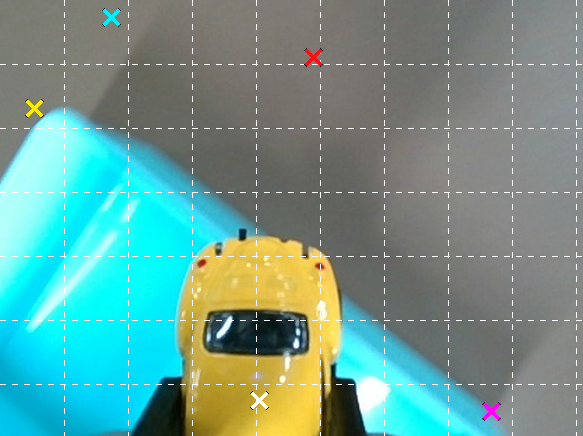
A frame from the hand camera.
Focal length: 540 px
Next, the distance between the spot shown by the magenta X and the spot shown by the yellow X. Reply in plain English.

Straight-line distance, the spot shown by the magenta X to the spot shown by the yellow X: 381 millimetres.

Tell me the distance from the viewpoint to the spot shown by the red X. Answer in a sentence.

In this image, the depth of the spot shown by the red X is roughly 355 millimetres.

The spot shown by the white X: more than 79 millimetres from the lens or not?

yes

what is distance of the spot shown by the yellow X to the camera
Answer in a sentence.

The spot shown by the yellow X lies at roughly 393 millimetres from the camera.

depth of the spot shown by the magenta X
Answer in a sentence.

Seen from the camera, the spot shown by the magenta X lies at a depth of 352 millimetres.

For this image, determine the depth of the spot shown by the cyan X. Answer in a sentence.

The spot shown by the cyan X appears at a camera distance of 378 millimetres.

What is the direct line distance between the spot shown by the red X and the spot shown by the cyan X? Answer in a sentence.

The 3D distance between the spot shown by the red X and the spot shown by the cyan X comes to 147 millimetres.

